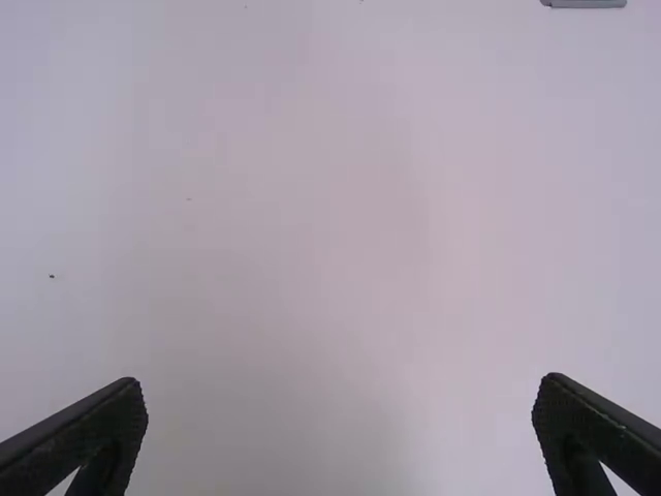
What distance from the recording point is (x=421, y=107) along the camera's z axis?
22.6 cm

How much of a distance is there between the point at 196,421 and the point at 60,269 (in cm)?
8.7

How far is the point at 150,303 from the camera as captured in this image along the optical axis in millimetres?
168

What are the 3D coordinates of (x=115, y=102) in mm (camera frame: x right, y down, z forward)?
(-114, -76, 203)

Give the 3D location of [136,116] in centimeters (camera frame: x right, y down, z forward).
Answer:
(-10.2, -6.8, 20.2)

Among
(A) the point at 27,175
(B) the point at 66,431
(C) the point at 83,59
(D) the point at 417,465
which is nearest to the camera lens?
(B) the point at 66,431

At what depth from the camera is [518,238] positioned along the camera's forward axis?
0.201 metres

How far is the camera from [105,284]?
0.553ft

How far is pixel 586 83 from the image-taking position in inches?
9.86

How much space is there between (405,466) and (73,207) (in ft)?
0.590

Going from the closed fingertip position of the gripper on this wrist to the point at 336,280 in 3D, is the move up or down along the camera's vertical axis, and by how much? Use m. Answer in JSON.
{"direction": "up", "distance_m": 0.022}

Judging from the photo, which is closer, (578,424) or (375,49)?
(578,424)

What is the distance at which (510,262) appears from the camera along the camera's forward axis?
0.640 feet

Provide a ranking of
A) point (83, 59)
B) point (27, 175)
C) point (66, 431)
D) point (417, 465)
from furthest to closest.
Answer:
1. point (83, 59)
2. point (27, 175)
3. point (417, 465)
4. point (66, 431)

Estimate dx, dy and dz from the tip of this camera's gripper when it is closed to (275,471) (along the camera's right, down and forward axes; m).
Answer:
(-0.025, 0.048, 0.055)

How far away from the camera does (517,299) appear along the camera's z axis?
18.9 centimetres

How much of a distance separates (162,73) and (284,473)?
20.3 centimetres

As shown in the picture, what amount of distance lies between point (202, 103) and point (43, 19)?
0.103m

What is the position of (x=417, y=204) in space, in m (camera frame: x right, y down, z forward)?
(0.039, -0.024, 0.202)

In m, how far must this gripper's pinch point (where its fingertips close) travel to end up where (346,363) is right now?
0.075

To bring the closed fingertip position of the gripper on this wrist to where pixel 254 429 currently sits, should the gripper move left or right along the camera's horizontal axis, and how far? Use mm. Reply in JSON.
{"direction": "left", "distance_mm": 33}

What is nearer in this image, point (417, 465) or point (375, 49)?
point (417, 465)

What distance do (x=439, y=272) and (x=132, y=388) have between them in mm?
138

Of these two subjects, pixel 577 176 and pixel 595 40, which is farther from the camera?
pixel 595 40

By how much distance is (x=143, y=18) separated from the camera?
8.96 inches

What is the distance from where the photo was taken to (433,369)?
0.171 m

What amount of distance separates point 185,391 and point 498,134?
20.4 centimetres
